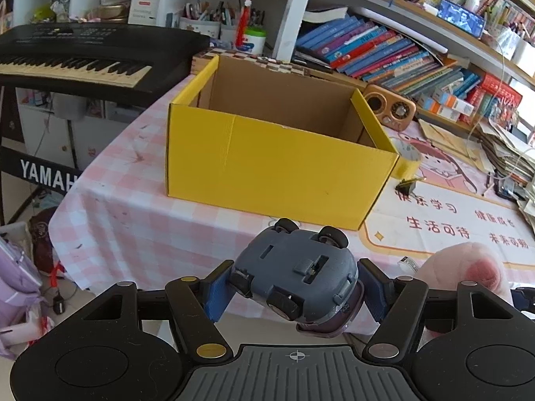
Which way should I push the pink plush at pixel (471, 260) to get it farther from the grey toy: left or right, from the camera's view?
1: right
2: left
1

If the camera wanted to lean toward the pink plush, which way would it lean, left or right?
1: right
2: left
1

